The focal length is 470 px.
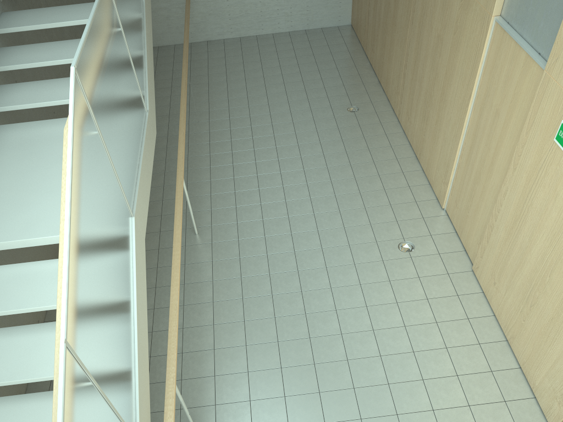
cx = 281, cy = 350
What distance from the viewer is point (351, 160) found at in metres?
6.49

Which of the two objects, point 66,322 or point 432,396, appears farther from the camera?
point 432,396

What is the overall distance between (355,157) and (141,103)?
335cm

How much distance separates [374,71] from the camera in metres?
7.97

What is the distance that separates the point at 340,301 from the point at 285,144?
10.4 ft

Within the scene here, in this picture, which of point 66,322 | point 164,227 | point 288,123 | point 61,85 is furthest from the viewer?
point 288,123

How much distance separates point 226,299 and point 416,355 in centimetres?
208

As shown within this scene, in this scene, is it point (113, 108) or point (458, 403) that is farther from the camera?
point (458, 403)

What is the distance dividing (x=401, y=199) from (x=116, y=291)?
4267mm

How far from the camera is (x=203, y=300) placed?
5.10m

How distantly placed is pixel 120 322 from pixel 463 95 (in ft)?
14.0

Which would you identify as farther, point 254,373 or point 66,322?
point 254,373

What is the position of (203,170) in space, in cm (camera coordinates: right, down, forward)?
(-109, -254, 657)

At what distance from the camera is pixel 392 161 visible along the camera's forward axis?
641 cm

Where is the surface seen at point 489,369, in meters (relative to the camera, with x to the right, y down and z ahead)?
(1.94, 0.18, 4.36)

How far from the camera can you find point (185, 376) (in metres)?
4.52

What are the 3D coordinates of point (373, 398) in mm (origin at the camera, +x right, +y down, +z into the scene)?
(838, 431, 4252)

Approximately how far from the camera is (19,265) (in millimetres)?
3476

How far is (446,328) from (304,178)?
298 cm

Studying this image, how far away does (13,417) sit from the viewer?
307cm

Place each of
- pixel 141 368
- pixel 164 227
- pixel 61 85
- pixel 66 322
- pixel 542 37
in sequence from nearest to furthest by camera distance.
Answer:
pixel 66 322 → pixel 141 368 → pixel 542 37 → pixel 61 85 → pixel 164 227

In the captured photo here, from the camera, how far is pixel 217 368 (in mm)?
4552

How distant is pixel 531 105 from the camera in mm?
3684
